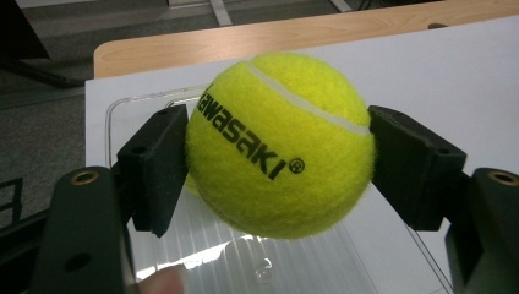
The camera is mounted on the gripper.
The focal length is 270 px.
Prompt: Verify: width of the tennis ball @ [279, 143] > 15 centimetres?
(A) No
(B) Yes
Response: A

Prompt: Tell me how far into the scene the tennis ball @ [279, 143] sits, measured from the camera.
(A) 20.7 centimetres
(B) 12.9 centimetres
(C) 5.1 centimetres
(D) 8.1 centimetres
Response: D

